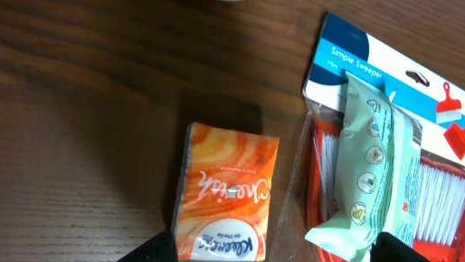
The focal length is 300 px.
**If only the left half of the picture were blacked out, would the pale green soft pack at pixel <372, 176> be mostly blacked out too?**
no

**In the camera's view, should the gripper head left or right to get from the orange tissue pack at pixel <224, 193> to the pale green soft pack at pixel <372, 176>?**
right

